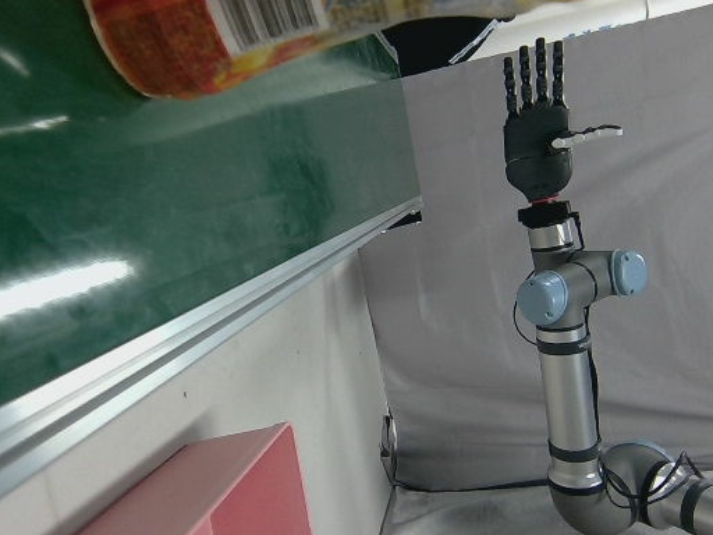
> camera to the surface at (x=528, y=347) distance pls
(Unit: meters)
Looks like 1.52 m.
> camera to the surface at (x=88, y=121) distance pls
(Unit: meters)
Looks like 0.18 m.
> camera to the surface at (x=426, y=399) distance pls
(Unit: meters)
Looks like 1.60 m.
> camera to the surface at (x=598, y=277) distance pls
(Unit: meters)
Looks like 1.05 m.
